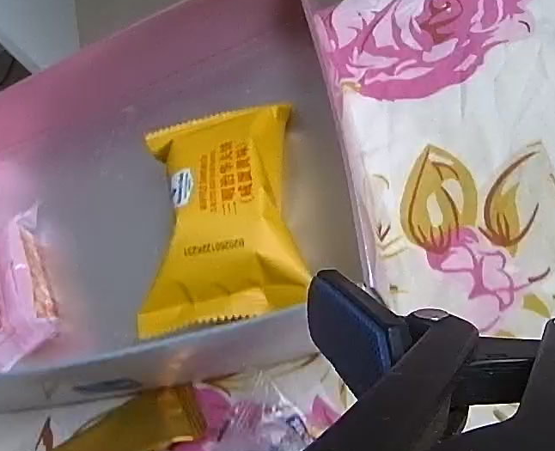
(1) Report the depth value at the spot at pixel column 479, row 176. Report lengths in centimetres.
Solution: about 26.8 centimetres
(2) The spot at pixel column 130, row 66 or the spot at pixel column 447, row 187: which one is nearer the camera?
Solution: the spot at pixel column 447, row 187
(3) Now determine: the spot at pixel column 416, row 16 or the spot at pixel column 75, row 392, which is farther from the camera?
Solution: the spot at pixel column 416, row 16
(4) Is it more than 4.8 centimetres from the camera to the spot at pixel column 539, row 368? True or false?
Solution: true
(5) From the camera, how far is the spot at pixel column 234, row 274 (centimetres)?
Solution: about 25.1 centimetres
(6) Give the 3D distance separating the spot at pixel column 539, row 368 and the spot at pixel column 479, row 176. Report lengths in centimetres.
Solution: about 19.6 centimetres
